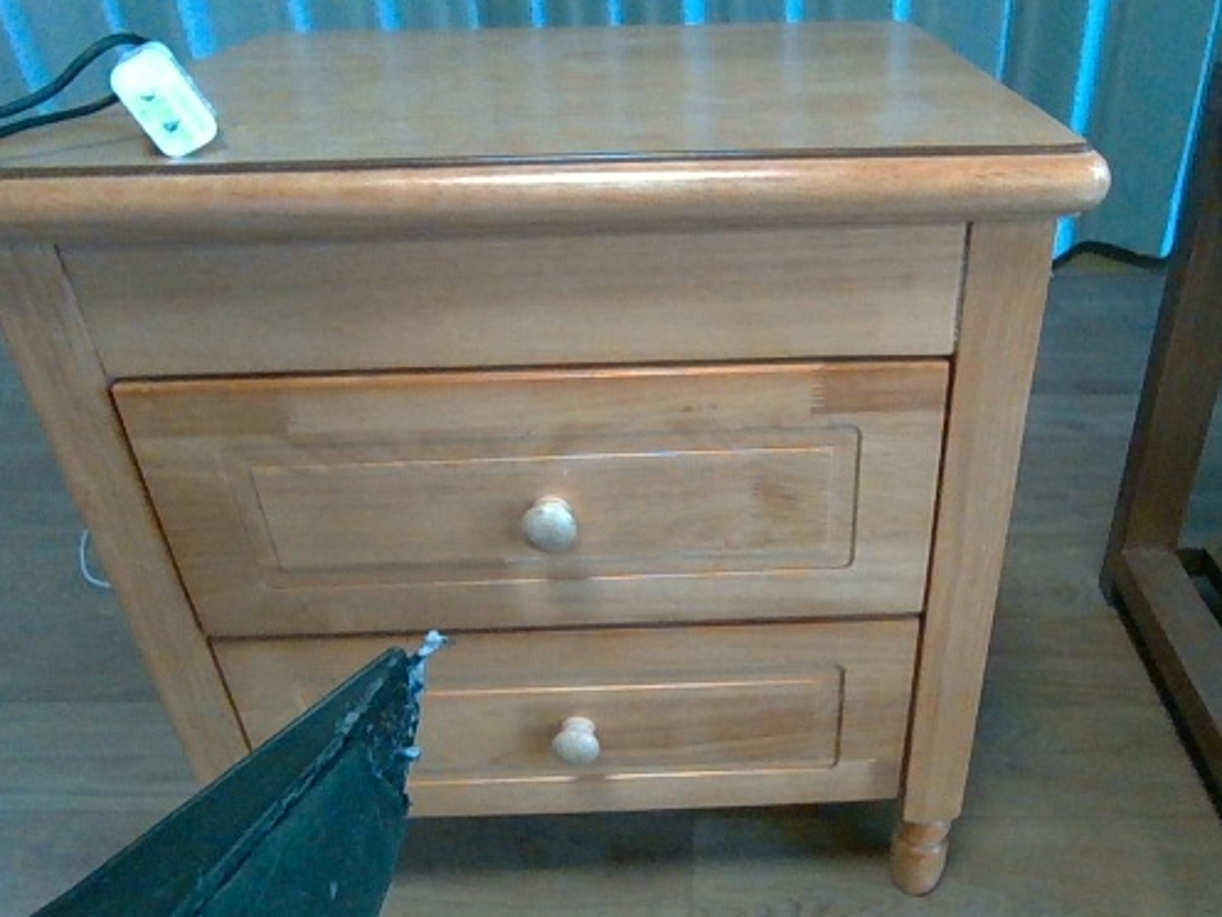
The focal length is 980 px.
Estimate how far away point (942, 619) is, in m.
0.516
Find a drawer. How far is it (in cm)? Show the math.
Pixel: (326, 504)
Edge pixels: (156, 509), (935, 489)
Size in pixels = √((935 - 156)² + (509 - 489)²) = 779 px
Real size ≈ 37.1 cm
Distance = focal length × real size / size in pixels = 980 × 37.1 / 779 = 46.7 cm
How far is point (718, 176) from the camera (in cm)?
38.2
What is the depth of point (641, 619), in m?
0.508
